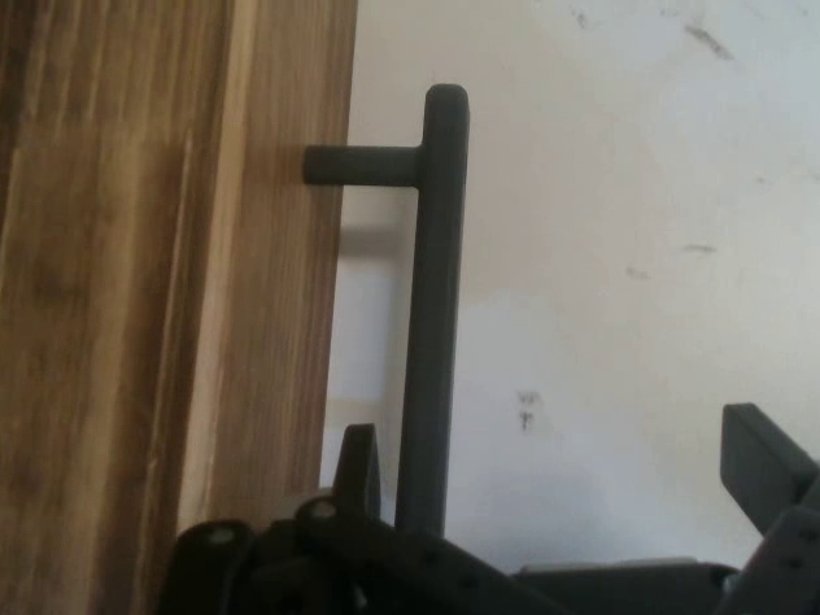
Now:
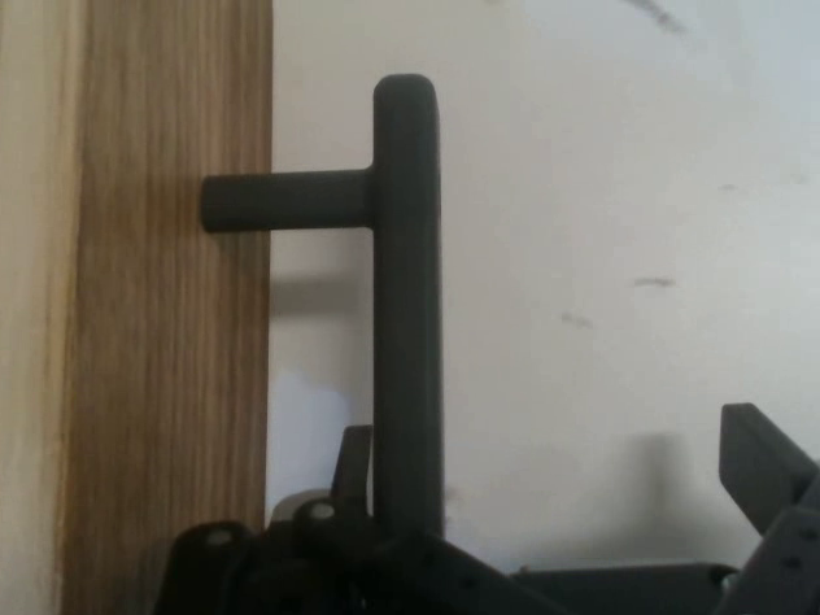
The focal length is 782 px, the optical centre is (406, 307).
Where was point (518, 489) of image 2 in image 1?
[583, 395]
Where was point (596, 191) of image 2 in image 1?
[660, 174]
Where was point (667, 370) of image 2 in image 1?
[705, 313]
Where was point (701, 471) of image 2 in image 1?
[725, 390]
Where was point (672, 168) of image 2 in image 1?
[721, 160]
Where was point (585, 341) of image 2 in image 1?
[643, 288]
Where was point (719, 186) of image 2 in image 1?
[757, 176]
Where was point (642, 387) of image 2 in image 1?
[685, 325]
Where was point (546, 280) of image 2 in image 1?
[617, 240]
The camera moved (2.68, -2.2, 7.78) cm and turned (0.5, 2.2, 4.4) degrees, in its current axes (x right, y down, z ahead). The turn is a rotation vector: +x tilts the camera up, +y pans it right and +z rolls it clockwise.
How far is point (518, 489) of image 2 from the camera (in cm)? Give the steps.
Match in image 1: (583, 395)
Lens distortion: small
Without the rotation = (583, 395) rotated by (-0.5, -2.2, -4.4) degrees = (558, 389)
Disparity in y = 389 - 489 = -100 px
Pixels from centre = 389 - 307 = 82 px
Depth = (focal length * move down - pixels from centre * move ahead) / disparity = (782 * (-2.2) - 82 * 7.78) / (-100) = (-1720.4 - 637.96) / (-100) = -2358.36 / (-100) = 23.6 cm
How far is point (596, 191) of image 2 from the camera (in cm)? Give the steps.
Match in image 1: (660, 174)
Lens distortion: small
Without the rotation = (660, 174) rotated by (-0.5, -2.2, -4.4) degrees = (616, 165)
Disparity in y = 165 - 191 = -26 px
Pixels from centre = 165 - 307 = -142 px
Depth = (focal length * move down - pixels from centre * move ahead) / disparity = (782 * (-2.2) - (-142) * 7.78) / (-26) = (-1720.4 - (-1104.76)) / (-26) = -615.64 / (-26) = 23.7 cm
